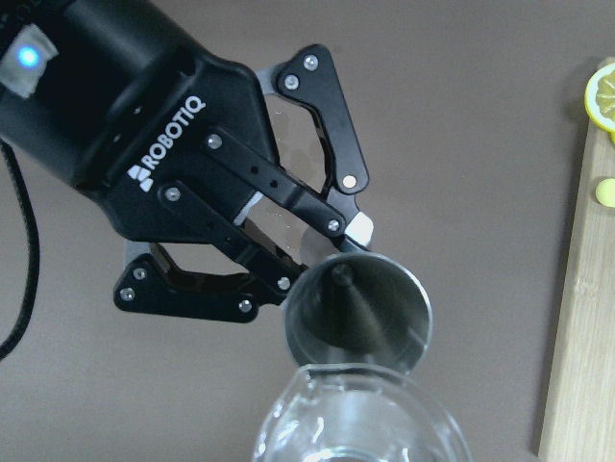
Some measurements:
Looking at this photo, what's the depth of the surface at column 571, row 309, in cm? 34.7
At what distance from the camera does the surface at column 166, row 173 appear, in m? 0.169
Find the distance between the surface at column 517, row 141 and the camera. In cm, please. 37.5
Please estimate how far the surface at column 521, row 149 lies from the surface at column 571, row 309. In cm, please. 13.5
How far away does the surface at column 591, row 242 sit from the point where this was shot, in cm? 34.7
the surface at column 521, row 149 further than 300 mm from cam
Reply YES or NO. YES
